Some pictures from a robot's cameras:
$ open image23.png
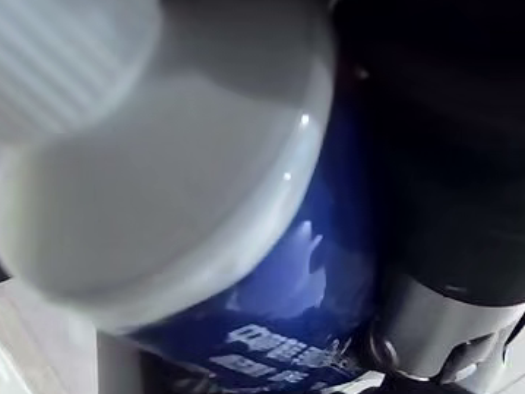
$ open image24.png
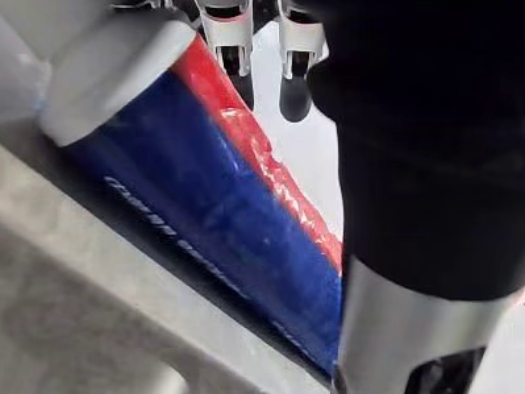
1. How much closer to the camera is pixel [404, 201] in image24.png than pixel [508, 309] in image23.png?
2.3 cm
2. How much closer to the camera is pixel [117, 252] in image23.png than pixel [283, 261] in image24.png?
5.2 cm
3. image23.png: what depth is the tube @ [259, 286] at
approximately 7.3 cm
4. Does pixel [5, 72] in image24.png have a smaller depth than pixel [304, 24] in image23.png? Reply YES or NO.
NO
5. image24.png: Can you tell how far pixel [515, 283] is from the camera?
approximately 6.2 cm
